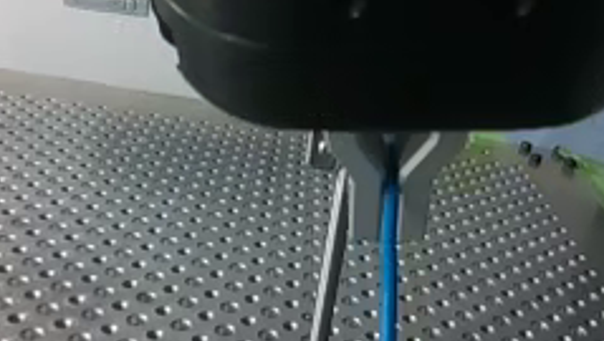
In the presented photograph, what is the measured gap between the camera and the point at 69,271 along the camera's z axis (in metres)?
0.384

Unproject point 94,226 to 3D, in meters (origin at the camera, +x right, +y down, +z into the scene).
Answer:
(-0.115, 0.031, 0.430)

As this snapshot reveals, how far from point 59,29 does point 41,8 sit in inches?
1.38

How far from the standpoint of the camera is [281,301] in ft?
1.252

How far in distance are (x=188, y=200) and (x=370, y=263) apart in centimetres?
12.3

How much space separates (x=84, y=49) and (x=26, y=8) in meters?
0.094

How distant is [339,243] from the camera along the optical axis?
287 mm

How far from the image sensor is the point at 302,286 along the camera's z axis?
398 mm

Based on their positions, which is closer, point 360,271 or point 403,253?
point 360,271

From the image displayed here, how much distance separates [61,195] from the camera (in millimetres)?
461

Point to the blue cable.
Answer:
(385, 337)

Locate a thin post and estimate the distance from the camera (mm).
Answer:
[327,289], 295 mm

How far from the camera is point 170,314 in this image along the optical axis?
35.7 cm

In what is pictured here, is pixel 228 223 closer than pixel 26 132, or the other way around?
pixel 228 223

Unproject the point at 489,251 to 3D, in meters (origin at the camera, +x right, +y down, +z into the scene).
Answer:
(0.115, 0.050, 0.469)

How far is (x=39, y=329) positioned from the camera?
1.099 ft

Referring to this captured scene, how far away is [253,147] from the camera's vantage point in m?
0.585

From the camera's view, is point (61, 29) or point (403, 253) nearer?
point (403, 253)

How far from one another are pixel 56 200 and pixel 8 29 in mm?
752
